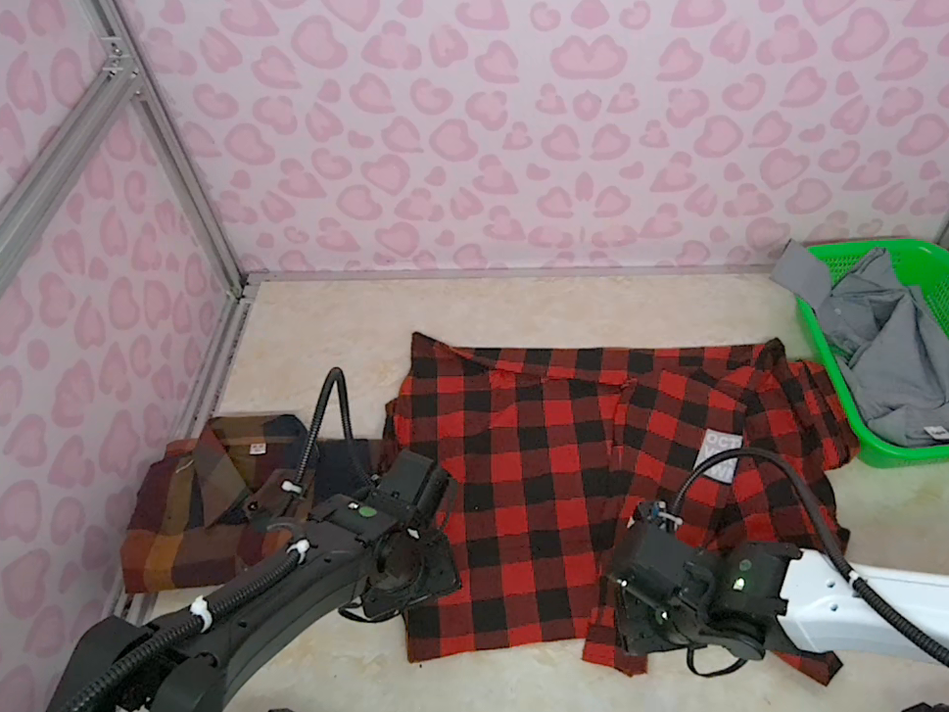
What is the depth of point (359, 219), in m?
1.180
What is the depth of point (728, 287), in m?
1.210
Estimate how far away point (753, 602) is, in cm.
56.8
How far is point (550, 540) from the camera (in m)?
0.937
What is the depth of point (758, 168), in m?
1.120
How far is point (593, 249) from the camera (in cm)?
123.3
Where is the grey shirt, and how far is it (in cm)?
(921, 383), 104.0 cm
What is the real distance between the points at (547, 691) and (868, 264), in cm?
77.2
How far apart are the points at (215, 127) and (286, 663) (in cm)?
72.7
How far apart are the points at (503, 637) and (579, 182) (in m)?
0.657
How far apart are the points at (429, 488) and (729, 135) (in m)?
0.682
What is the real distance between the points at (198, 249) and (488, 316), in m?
0.474
